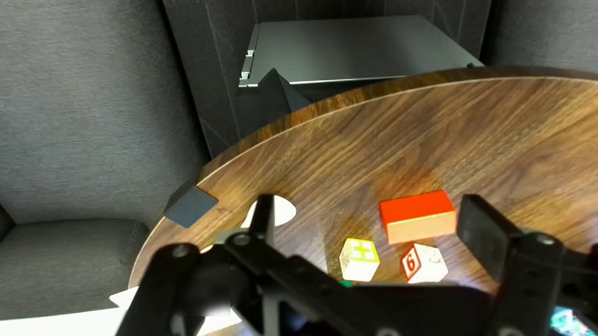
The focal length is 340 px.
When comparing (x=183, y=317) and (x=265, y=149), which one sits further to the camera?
(x=265, y=149)

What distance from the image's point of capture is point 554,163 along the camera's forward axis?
301 millimetres

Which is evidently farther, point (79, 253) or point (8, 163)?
point (79, 253)

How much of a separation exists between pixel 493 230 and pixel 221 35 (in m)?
1.213

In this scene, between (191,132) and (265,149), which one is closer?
(265,149)

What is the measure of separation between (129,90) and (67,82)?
146mm

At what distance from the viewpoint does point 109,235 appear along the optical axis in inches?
45.90

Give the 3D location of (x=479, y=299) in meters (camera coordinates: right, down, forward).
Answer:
(0.047, 0.034, 0.090)

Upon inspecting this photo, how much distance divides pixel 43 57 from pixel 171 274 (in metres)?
1.005

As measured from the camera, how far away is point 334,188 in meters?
0.309

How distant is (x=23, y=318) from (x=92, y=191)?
60.1 centimetres

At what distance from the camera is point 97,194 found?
1135 mm

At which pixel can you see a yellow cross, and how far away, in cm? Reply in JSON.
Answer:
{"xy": [359, 259], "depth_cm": 33.3}

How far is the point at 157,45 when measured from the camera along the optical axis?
98.2 cm

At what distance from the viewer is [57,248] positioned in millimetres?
1140

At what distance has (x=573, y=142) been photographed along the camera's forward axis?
0.945ft

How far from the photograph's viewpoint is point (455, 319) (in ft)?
0.274

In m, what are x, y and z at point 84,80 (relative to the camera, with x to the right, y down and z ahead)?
(-0.566, -0.234, 0.893)
